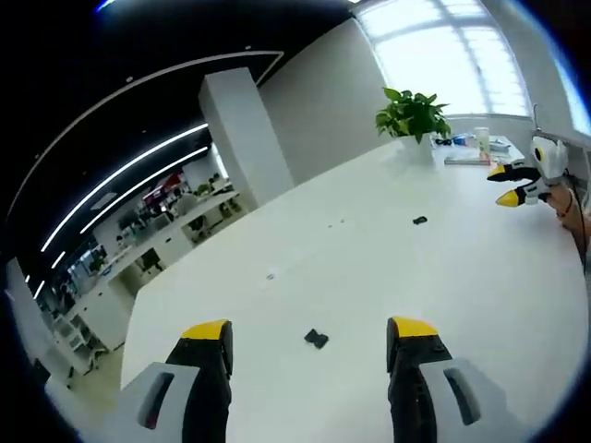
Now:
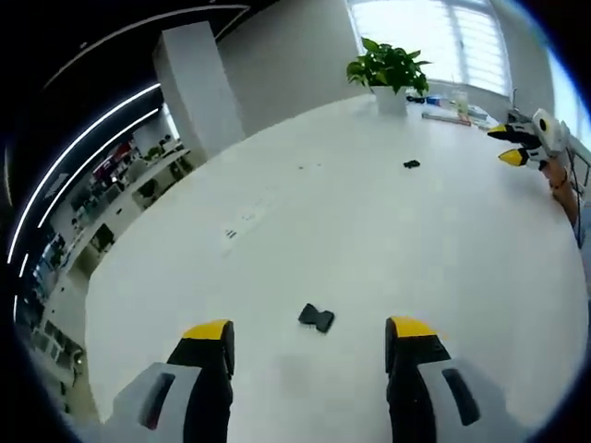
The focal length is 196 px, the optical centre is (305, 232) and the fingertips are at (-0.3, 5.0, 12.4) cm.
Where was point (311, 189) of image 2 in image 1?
[335, 243]
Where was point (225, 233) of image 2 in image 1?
[265, 276]
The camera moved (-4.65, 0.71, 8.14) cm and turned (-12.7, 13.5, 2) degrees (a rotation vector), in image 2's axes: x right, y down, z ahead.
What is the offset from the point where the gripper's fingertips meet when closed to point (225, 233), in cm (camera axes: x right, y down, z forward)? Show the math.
Same point in image 1: (265, 276)
Lens distortion: small
Corrected for the turn = (265, 276) rotated by (12.7, -13.5, -2) degrees = (216, 236)
Disparity in x = 216 − 225 = -9 px, too small to triangulate
Depth by eye ≈ 29.3 cm
Right of the camera ≈ -12.6 cm
Down from the camera ≈ 0.2 cm
From the fingertips = (right, down, depth) − fingertips = (-12.6, 0.2, 29.3) − (-0.3, 5.0, 12.4) = (-12.3, -4.8, 16.9) cm
Is that point where the fingertips would close? no
